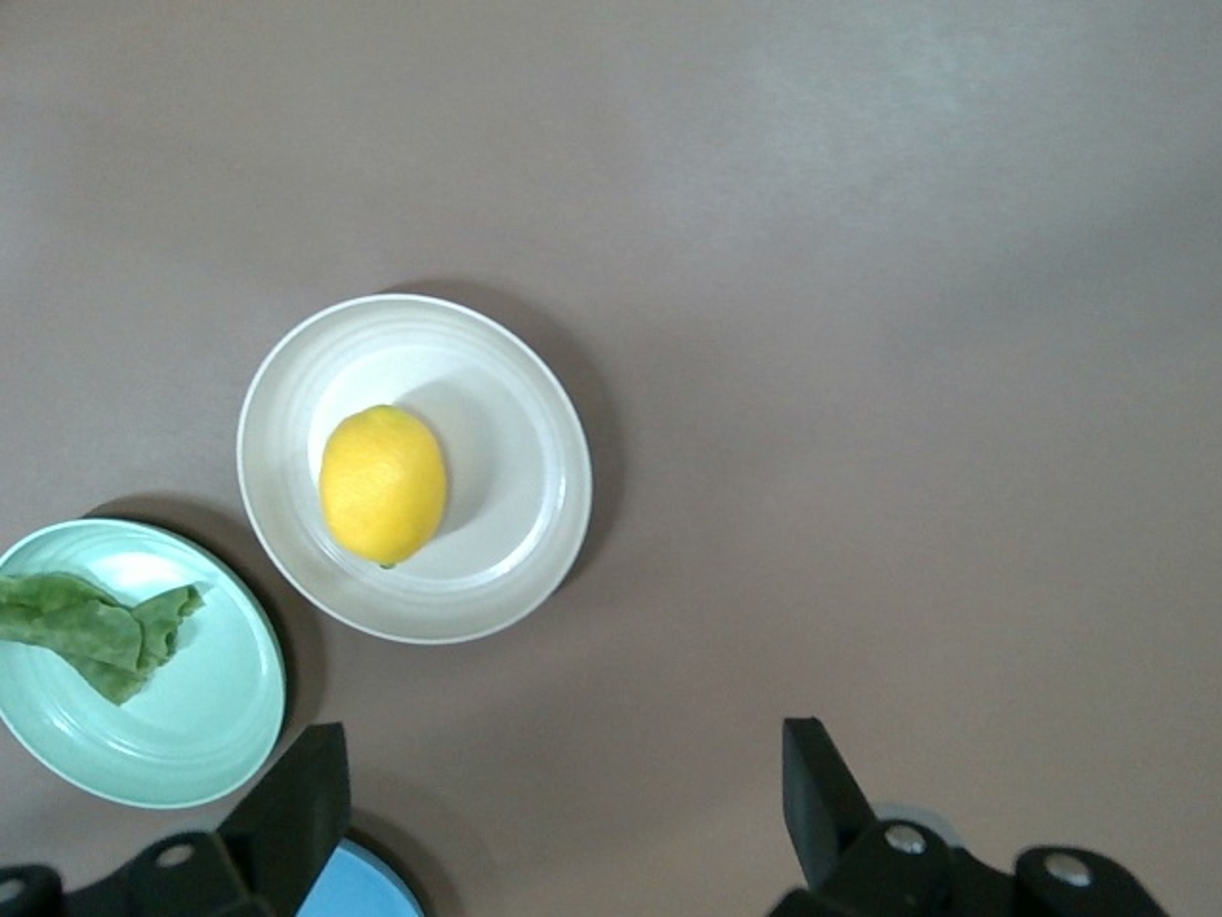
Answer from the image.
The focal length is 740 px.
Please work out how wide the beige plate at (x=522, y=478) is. 0.20 metres
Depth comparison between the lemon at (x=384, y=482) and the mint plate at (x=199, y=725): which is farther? the mint plate
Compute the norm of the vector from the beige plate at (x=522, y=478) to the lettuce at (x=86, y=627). 0.29 metres
